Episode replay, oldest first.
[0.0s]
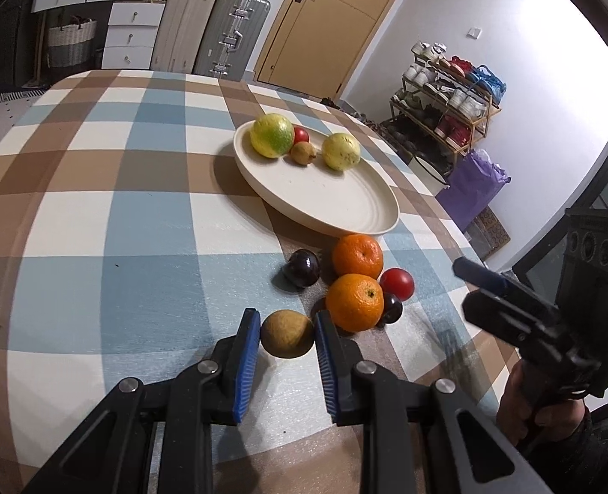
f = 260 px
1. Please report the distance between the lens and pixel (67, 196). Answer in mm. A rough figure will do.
Approximately 139 mm
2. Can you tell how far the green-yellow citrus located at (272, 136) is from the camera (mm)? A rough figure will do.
Approximately 249 mm
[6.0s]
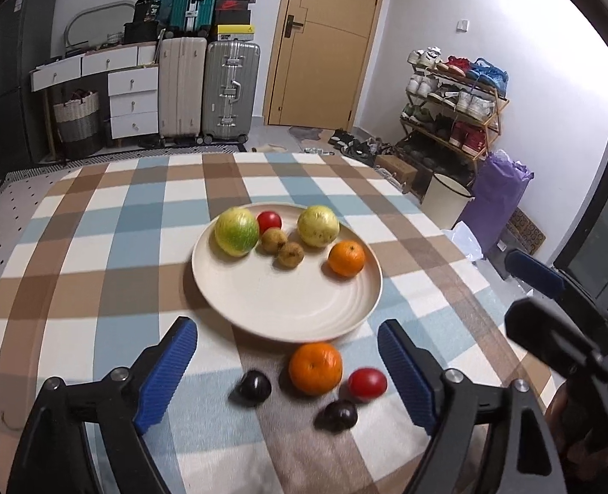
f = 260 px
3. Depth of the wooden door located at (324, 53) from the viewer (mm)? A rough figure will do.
Approximately 1881 mm
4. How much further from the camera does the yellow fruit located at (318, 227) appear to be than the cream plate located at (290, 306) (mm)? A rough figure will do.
Approximately 43 mm
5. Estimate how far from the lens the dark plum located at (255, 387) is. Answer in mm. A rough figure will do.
Approximately 163 mm
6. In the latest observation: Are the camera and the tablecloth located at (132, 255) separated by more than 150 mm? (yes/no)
Yes
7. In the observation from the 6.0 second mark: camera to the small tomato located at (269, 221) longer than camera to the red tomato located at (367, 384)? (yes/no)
Yes
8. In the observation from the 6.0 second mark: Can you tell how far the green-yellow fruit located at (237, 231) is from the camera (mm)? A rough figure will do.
Approximately 257 mm
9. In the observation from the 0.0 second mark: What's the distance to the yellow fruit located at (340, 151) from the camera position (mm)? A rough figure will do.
Approximately 298 mm
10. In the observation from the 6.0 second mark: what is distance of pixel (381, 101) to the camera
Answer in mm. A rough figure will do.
Approximately 2106 mm
